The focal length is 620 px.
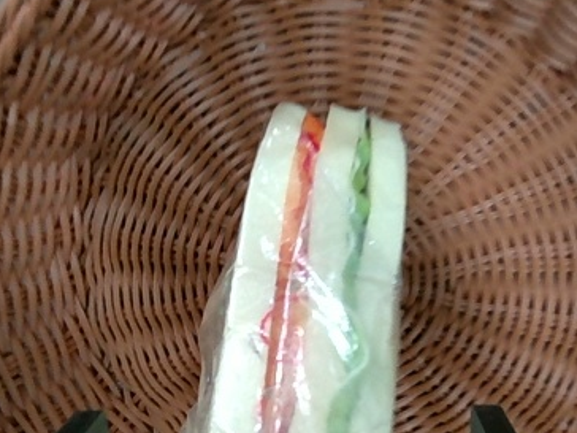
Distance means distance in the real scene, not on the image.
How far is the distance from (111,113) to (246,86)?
0.06 meters

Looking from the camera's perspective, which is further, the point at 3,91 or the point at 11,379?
the point at 11,379

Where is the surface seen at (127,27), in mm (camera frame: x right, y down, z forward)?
(-58, -69, 226)

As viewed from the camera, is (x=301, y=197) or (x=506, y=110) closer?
(x=301, y=197)

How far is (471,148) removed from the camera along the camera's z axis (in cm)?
22.6

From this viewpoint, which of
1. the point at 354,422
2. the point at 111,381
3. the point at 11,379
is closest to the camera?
the point at 354,422

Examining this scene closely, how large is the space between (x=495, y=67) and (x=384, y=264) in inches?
3.49

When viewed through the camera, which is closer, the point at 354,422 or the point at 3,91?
the point at 354,422

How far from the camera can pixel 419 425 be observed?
251mm

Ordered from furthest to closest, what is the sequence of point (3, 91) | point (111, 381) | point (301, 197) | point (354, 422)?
point (111, 381), point (3, 91), point (301, 197), point (354, 422)

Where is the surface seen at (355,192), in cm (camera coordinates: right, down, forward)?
(2.2, -0.8, 19.9)

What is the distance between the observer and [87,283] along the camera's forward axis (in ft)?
0.87

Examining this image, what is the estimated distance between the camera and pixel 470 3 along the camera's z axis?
217mm

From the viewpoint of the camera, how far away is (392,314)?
0.607 ft

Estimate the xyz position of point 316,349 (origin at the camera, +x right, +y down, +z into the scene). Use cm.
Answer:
(0.8, 3.6, 17.0)

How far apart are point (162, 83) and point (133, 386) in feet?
0.42

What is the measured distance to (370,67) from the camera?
226mm

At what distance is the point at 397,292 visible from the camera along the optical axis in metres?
0.19

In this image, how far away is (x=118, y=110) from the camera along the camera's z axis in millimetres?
250

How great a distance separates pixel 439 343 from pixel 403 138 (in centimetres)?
8.3

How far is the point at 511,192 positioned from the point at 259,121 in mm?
100

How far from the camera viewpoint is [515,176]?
226 millimetres

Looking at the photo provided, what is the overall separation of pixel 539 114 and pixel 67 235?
0.630 ft
